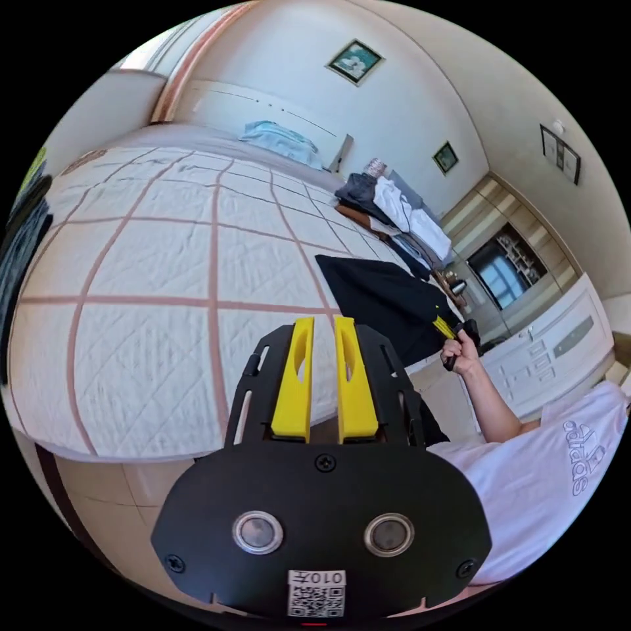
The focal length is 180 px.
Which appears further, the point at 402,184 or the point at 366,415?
the point at 402,184

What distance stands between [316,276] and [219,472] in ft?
1.34

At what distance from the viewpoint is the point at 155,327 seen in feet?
0.61

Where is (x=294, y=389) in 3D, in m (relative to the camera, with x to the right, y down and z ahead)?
(-0.009, 0.029, 0.076)

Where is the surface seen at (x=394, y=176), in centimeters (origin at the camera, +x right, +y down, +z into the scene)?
(118.8, -221.2, 214.4)

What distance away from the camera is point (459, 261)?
336.4cm

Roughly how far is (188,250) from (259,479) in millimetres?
362

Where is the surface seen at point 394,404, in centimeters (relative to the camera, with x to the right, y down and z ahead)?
(3.2, 3.4, 6.8)

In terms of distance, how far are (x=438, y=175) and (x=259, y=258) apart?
13.460 ft

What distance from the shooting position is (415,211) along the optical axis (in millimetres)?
925

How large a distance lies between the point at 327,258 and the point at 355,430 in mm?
448

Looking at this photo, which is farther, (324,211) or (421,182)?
(421,182)

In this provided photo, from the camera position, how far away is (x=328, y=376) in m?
0.30

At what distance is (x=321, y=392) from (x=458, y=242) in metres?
4.84

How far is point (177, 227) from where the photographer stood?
0.934 ft

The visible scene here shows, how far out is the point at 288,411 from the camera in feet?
0.22

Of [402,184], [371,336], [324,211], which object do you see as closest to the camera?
[371,336]

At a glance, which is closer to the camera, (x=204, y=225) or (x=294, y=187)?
(x=204, y=225)

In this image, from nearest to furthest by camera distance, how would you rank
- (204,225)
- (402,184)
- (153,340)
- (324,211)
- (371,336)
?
1. (371,336)
2. (153,340)
3. (204,225)
4. (324,211)
5. (402,184)

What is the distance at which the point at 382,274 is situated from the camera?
0.57m

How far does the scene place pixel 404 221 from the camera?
0.84 m

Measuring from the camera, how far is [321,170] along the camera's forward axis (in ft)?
5.16
